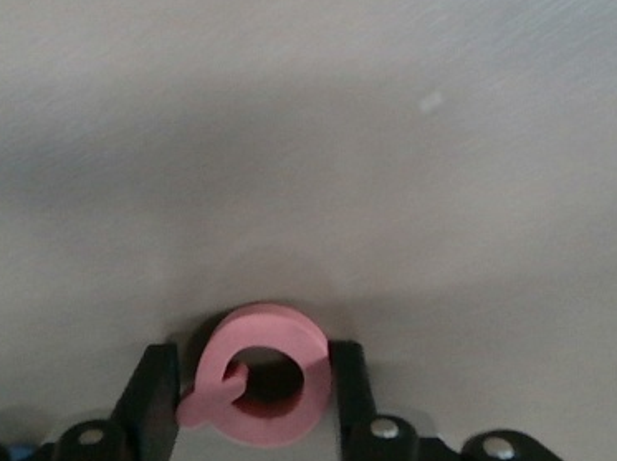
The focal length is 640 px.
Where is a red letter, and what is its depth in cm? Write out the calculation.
Position in the image: (268, 327)
Edge pixels: (243, 441), (280, 304)
Size in pixels = sqrt((280 - 243)^2 + (441 - 304)^2) = 142 px
Real size: about 3.2 cm
Depth = focal length * real size / size in pixels = 640 * 3.2 / 142 = 14.4 cm
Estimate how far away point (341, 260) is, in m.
0.152
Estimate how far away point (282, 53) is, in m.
0.147
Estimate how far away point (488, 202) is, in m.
0.147
